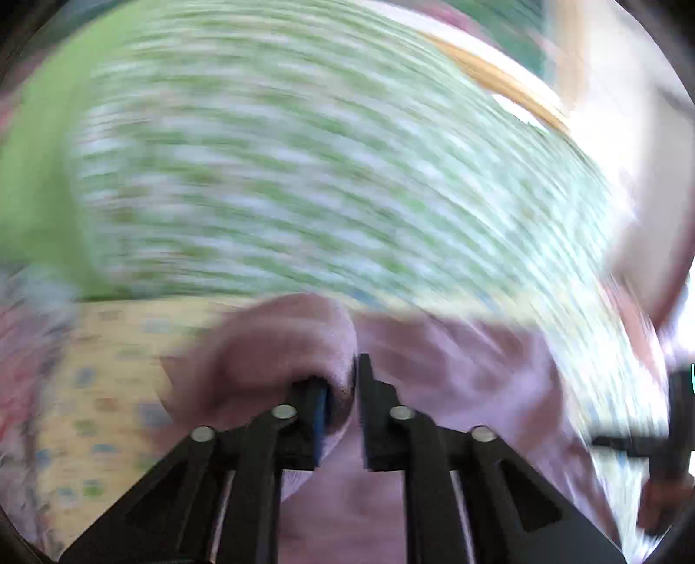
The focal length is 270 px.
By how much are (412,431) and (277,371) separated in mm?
58

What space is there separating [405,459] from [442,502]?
0.070ft

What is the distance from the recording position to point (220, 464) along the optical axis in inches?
2.41

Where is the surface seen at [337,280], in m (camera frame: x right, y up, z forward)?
(-0.008, 0.014, 0.359)

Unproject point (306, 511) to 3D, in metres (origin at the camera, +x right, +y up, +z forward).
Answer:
(-0.025, -0.150, 0.134)

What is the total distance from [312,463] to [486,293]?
18.46 inches

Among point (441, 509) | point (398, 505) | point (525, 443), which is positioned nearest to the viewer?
point (441, 509)

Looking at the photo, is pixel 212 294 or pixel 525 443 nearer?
pixel 525 443

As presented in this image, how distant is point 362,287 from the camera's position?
0.38 m

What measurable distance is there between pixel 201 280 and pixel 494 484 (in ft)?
1.15

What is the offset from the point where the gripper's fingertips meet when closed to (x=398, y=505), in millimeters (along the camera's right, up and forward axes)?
(40, -120, 13)

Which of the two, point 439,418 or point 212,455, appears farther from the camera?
point 439,418

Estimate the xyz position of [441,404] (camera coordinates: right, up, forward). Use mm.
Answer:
(83, -97, 201)

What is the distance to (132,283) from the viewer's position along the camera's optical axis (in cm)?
28.0

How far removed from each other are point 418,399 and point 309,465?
159 millimetres

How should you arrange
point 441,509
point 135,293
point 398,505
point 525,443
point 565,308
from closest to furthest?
point 441,509 → point 398,505 → point 525,443 → point 135,293 → point 565,308

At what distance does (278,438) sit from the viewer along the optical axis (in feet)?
0.22

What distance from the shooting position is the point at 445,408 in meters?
0.20

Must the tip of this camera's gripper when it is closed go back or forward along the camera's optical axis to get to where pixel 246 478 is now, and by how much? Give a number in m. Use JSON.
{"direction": "back", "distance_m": 0.080}

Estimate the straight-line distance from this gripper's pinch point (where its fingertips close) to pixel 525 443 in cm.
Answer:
24.1

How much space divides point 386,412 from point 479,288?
1.392 feet

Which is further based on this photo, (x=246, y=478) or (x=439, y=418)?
(x=439, y=418)

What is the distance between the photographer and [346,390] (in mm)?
98

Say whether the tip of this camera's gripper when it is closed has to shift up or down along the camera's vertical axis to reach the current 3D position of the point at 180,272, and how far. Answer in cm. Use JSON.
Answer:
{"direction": "up", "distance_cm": 5.8}

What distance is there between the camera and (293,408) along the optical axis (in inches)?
3.12

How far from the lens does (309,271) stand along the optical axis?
34.4 cm

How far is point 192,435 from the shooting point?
2.47 inches
